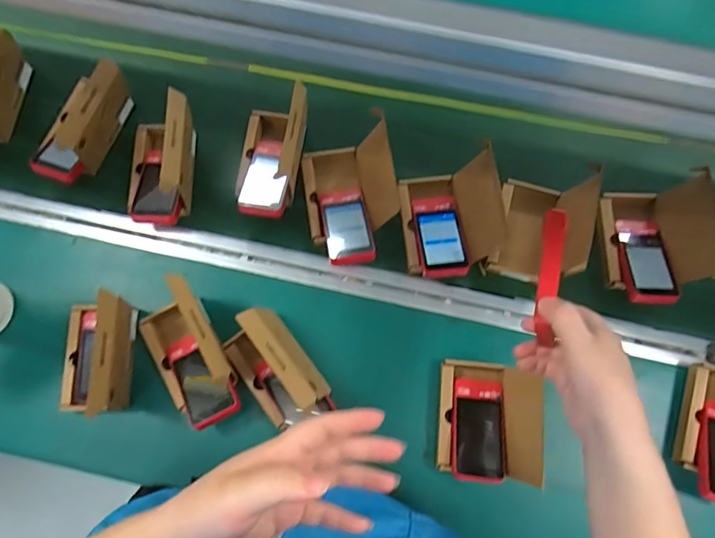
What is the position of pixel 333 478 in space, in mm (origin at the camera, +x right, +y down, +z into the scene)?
(-17, 154, 354)

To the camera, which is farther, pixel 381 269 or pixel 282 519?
pixel 381 269

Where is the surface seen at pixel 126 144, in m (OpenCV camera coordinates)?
(-0.361, -0.194, 0.754)

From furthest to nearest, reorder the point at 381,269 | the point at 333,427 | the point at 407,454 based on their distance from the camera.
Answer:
1. the point at 381,269
2. the point at 407,454
3. the point at 333,427

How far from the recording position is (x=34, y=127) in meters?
0.736

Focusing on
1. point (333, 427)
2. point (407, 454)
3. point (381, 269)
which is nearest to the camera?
point (333, 427)

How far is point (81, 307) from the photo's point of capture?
0.652 meters

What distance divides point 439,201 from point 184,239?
0.380 metres

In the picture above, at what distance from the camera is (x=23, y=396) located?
694mm

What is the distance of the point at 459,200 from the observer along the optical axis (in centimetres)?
68.7

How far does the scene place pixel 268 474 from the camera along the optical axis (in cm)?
29.2

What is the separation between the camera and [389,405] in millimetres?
653

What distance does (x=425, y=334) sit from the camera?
67.2cm

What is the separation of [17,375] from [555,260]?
0.720 m

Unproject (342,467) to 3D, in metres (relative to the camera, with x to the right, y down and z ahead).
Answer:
(-0.011, 0.145, 0.353)

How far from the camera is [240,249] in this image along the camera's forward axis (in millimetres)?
705

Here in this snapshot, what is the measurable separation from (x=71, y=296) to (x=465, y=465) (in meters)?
0.641

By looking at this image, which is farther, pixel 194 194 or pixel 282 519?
pixel 194 194

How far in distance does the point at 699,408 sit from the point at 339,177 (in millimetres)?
588

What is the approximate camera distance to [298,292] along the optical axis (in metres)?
0.690

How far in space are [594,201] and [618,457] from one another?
36.3 cm

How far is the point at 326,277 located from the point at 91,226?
35.8cm

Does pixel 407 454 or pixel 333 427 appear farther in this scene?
pixel 407 454
